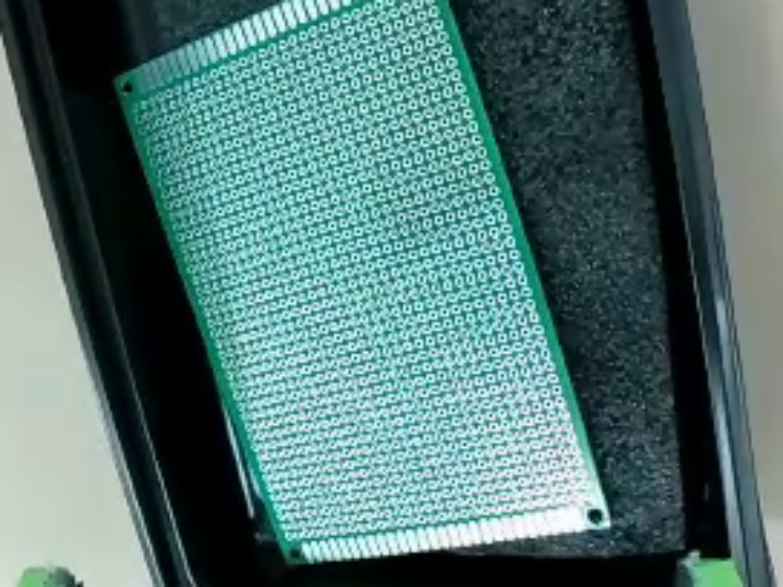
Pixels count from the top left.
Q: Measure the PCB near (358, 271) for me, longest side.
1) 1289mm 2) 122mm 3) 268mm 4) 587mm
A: 2) 122mm
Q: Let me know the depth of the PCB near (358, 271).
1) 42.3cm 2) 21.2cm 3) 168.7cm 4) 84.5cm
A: 2) 21.2cm
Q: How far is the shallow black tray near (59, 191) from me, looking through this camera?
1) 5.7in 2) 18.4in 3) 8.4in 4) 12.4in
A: 3) 8.4in
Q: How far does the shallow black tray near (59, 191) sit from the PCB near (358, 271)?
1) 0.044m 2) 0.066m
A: 2) 0.066m
